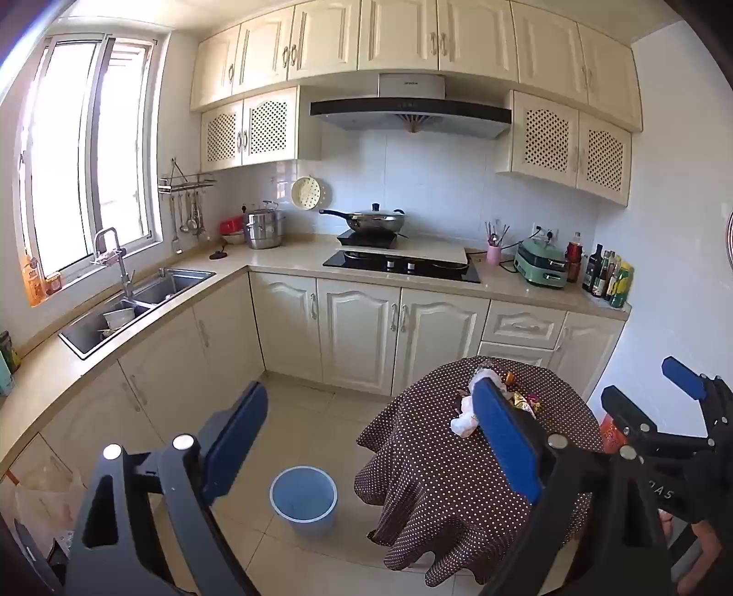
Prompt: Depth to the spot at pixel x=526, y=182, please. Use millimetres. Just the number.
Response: 1358

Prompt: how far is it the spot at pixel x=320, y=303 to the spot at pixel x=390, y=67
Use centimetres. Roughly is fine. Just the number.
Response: 119

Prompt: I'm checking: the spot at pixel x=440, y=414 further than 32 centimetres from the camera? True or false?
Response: true

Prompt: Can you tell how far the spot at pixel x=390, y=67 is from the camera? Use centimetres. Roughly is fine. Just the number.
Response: 92

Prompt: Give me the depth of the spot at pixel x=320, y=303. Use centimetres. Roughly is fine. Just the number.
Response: 137

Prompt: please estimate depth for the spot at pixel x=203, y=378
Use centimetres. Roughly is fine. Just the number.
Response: 110

